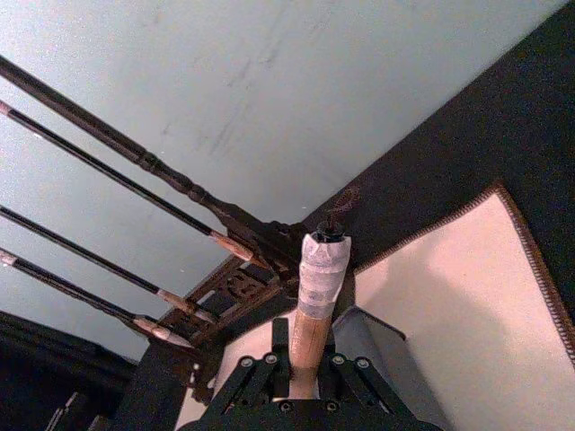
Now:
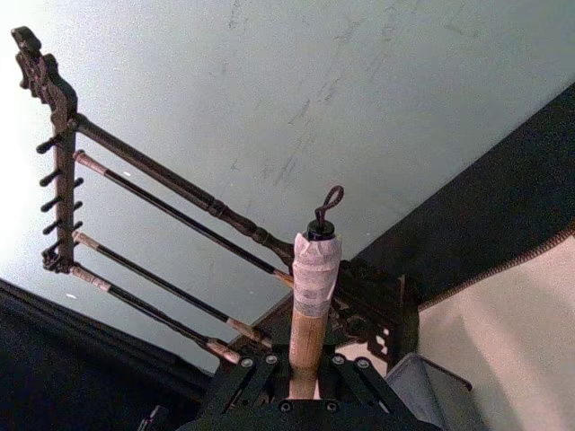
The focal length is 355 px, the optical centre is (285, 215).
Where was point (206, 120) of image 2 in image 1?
[135, 77]
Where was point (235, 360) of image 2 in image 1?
[167, 338]
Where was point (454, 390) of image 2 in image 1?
[391, 339]
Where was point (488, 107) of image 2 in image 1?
[422, 81]
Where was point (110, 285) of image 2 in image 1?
[16, 258]
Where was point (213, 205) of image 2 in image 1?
[144, 157]
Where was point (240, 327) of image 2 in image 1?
[172, 299]
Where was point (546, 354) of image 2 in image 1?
[472, 299]
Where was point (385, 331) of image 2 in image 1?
hidden
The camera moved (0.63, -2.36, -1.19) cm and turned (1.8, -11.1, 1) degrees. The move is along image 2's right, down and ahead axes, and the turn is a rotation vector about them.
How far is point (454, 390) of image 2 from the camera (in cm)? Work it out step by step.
Same point in image 1: (391, 339)
Lens distortion: small
With the camera's turn undone = (391, 339) rotated by (-1.8, 11.1, -1) degrees = (476, 360)
Parallax in y = 360 - 390 = -30 px
Pixels from centre = 360 - 215 = 145 px
Depth = (focal length * move down - pixels from centre * move ahead) / parallax = (355 * (-2.36) - 145 * (-1.19)) / (-30) = (-837.8 - (-172.55)) / (-30) = -665.25 / (-30) = 22.2 cm
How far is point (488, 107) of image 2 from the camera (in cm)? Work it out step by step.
Same point in image 1: (422, 81)
Lens distortion: small
With the camera's turn undone = (422, 81) rotated by (-1.8, 11.1, -1) degrees = (504, 78)
Parallax in y = 78 - 107 = -29 px
Pixels from centre = 78 - 215 = -137 px
Depth = (focal length * move down - pixels from centre * move ahead) / parallax = (355 * (-2.36) - (-137) * (-1.19)) / (-29) = (-837.8 - 163.03) / (-29) = -1000.83 / (-29) = 34.5 cm
